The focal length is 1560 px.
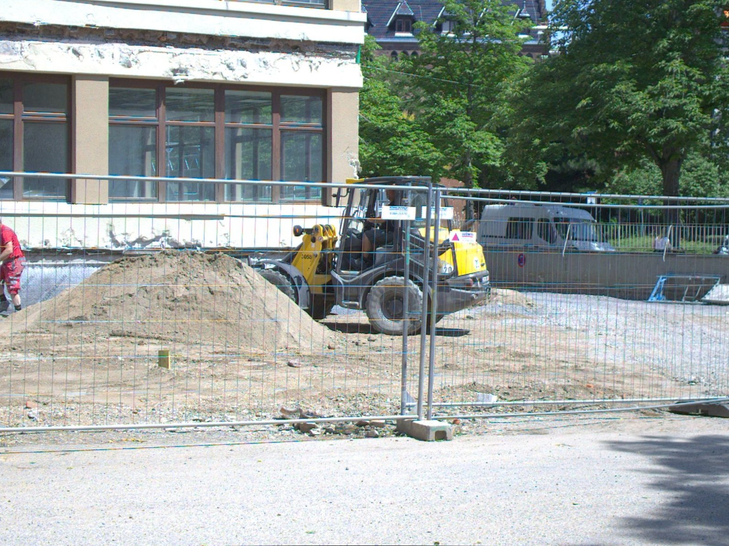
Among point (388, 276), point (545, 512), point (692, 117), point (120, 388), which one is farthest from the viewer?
point (692, 117)

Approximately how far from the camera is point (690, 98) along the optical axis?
44.8 metres

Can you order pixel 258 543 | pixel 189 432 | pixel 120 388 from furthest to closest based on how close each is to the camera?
pixel 120 388
pixel 189 432
pixel 258 543

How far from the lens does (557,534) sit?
8522 mm

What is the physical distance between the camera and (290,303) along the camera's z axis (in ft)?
72.7

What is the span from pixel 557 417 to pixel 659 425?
892mm

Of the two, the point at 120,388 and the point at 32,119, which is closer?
the point at 120,388

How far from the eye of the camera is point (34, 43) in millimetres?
30502

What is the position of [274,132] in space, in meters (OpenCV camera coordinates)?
(-1.92, -3.00, 33.47)

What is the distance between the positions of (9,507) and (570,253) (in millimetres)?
34333

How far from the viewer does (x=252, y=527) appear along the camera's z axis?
28.6ft

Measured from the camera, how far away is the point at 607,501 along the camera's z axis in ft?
31.9

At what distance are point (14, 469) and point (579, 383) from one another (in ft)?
28.2

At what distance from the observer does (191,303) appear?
21.8m

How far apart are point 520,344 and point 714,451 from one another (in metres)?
11.4

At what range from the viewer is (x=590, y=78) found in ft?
141

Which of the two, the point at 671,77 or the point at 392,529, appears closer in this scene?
the point at 392,529

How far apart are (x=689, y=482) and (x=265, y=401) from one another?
5.71 m

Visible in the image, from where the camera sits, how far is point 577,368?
19348 millimetres

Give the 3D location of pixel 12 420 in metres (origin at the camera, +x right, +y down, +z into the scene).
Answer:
(-2.84, 1.19, 12.62)

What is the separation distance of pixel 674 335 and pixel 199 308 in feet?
26.8

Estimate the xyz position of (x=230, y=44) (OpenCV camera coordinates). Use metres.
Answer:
(-2.81, -4.77, 32.72)
